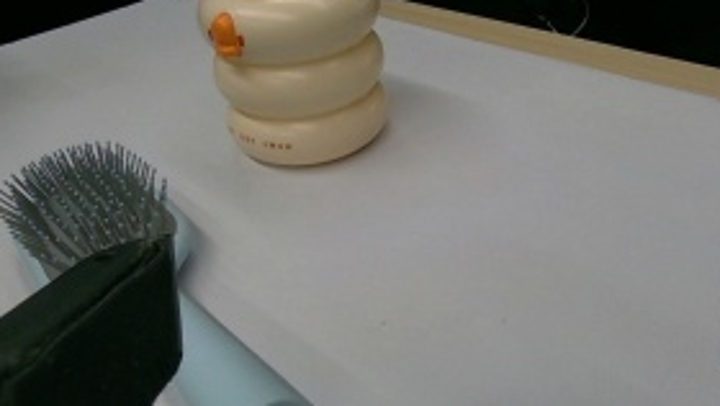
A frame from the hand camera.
| which nearer the spot at (428, 309) vs the spot at (495, 386) | The spot at (495, 386). |
| which nearer the spot at (610, 98) vs the spot at (654, 353) | The spot at (654, 353). |
| which nearer the spot at (510, 86) vs the spot at (63, 88) | The spot at (510, 86). |
| distance from the spot at (610, 98) to the spot at (428, 309) | 0.223 m. |
| 3D dist the spot at (495, 386) to the spot at (423, 314) | 0.046 m. |
